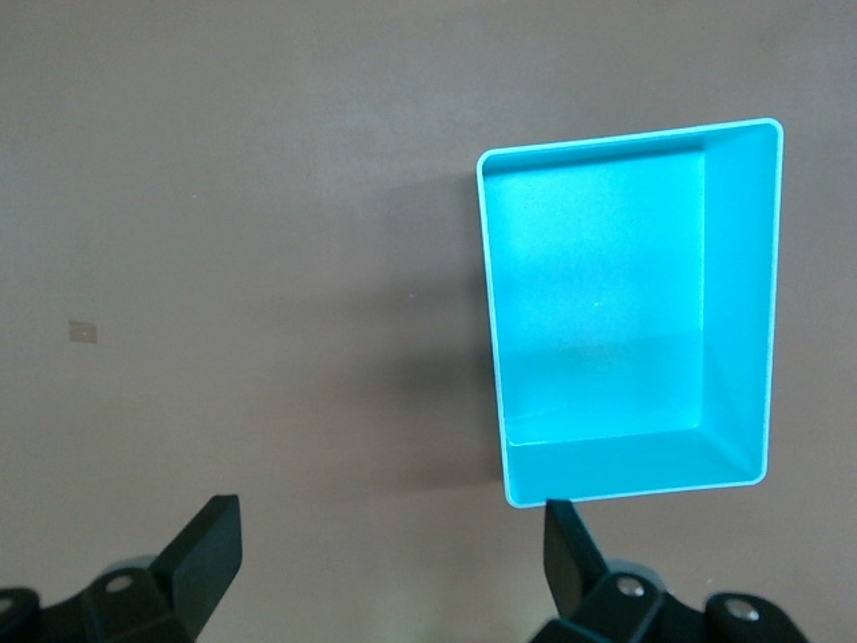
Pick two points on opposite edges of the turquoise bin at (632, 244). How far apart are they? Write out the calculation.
Real size ≈ 25.1 cm
Opposite edges: (491, 326), (774, 301)
Size in pixels = sqrt((774 - 491)^2 + (326 - 301)^2) = 284 px
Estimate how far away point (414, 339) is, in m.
0.546
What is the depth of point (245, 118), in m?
0.495
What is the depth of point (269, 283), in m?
0.533
